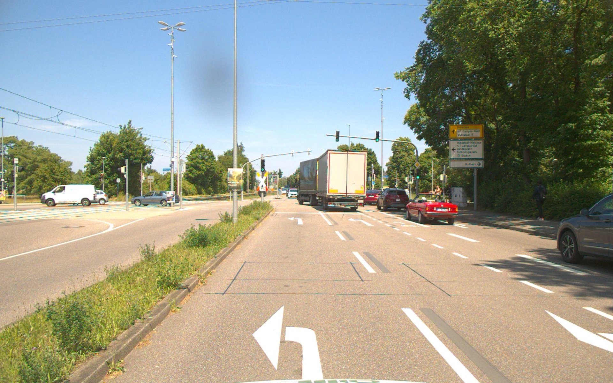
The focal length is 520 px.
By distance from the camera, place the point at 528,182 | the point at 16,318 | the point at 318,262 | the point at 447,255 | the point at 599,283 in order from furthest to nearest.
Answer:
the point at 528,182, the point at 447,255, the point at 318,262, the point at 599,283, the point at 16,318

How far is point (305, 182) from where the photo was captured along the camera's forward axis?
41681 mm

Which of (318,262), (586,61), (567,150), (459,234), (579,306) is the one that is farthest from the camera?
(567,150)

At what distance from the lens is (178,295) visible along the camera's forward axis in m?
6.73

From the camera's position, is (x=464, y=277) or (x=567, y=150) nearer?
(x=464, y=277)

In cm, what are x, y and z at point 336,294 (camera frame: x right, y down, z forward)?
(36, 149, 756)

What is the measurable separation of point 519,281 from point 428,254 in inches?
140

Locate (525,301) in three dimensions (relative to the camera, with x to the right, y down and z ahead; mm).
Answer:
(2999, 1506, 7203)

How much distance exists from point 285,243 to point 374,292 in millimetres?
6926

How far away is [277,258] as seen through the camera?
11.1 meters

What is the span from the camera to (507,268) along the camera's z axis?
1022 centimetres

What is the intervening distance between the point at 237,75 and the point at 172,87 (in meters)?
24.4

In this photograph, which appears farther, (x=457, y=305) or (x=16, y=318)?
(x=457, y=305)

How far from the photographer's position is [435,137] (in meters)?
40.9

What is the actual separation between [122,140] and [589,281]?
68.9 metres

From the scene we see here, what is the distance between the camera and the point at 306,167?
4513cm

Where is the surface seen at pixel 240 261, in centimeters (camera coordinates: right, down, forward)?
(-150, 146, 1084)

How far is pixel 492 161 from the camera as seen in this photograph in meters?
36.1

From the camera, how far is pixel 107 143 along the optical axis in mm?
68029

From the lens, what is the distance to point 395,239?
622 inches

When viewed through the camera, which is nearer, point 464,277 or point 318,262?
point 464,277

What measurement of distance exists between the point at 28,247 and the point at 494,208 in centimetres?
2719

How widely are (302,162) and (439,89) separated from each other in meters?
17.8
